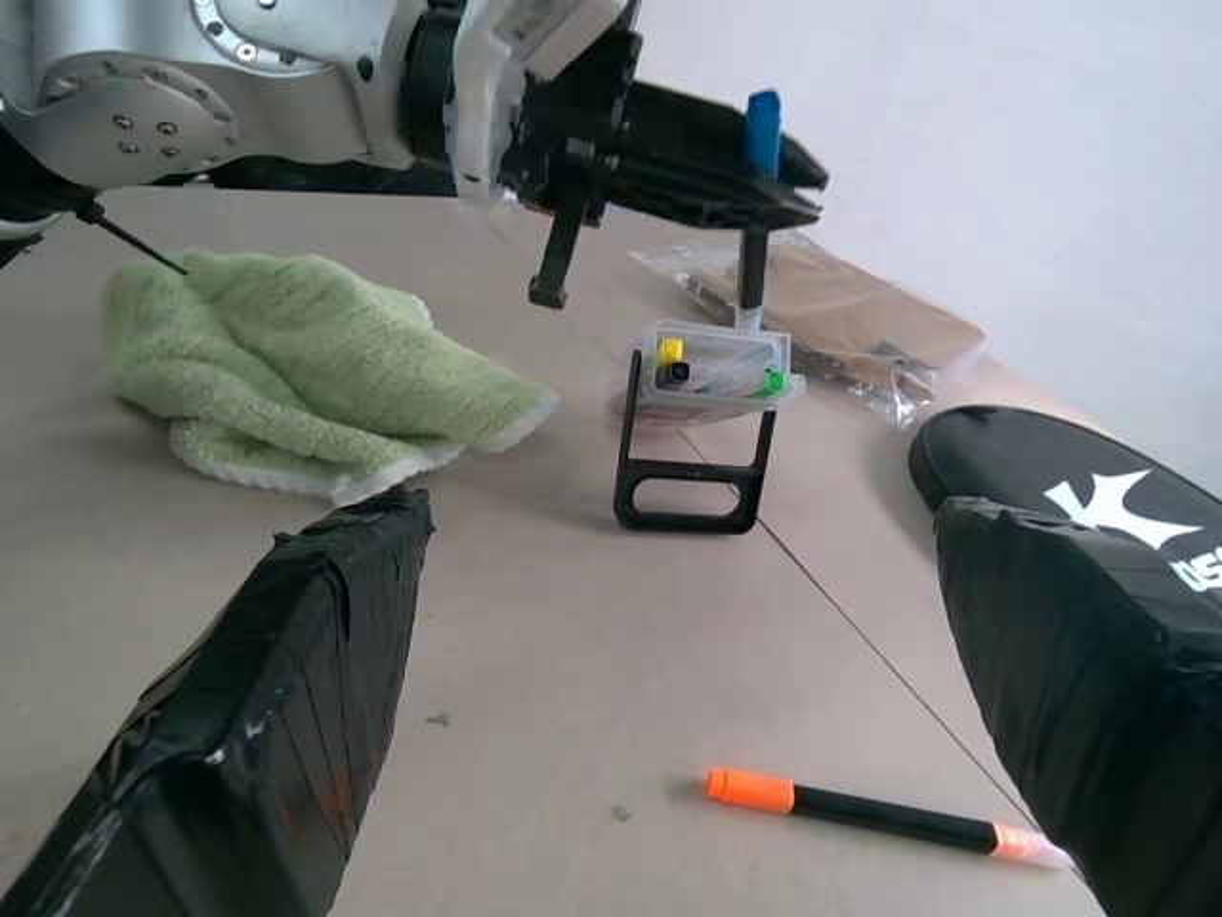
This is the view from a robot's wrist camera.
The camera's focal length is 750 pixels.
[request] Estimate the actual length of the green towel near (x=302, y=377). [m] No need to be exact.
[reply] 0.23 m.
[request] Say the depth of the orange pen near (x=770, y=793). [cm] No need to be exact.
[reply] 26 cm.
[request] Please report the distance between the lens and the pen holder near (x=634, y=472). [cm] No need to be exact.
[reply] 36 cm.
